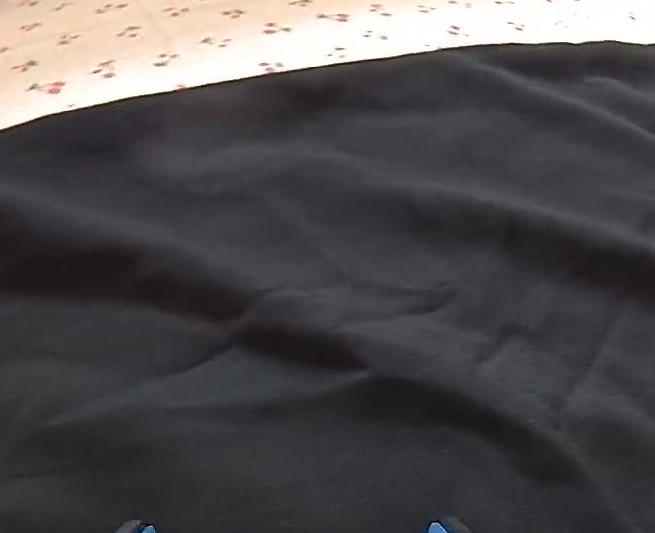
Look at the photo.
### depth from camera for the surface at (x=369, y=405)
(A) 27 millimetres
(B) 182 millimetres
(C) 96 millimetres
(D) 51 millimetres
(B) 182 millimetres

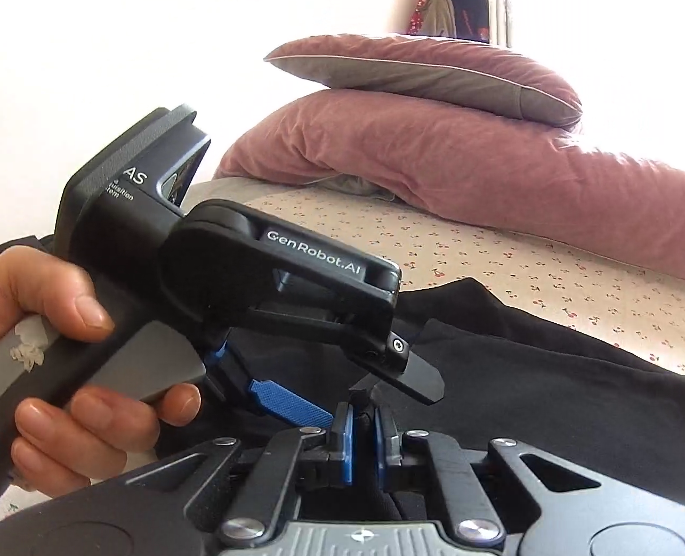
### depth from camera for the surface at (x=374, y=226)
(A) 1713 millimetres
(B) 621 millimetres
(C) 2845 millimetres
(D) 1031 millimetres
(B) 621 millimetres

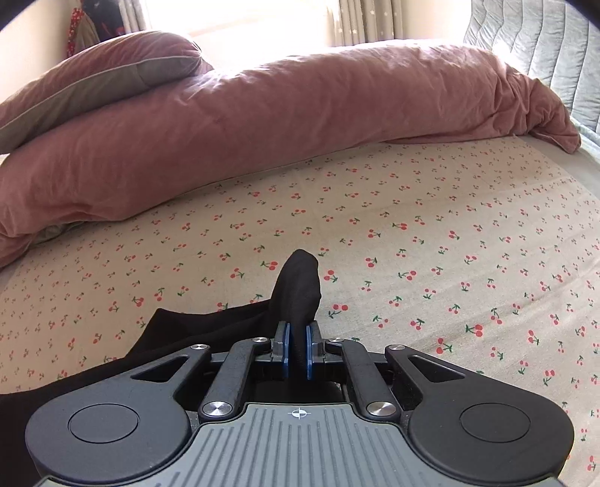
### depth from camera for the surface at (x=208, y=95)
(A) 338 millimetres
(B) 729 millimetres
(A) 338 millimetres

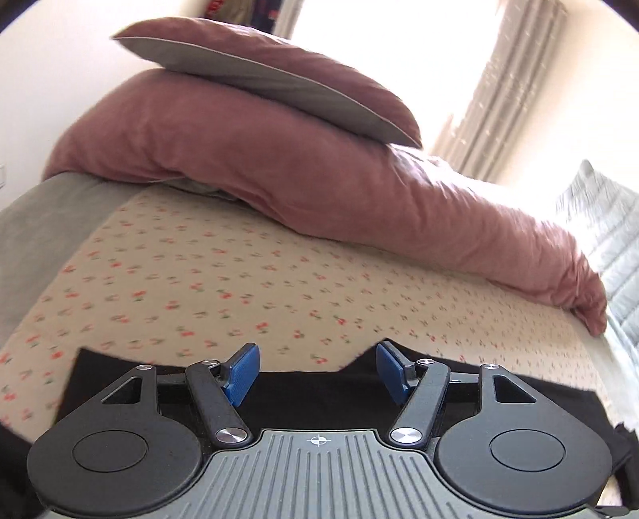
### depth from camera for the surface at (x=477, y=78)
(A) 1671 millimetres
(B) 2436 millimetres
(A) 1671 millimetres

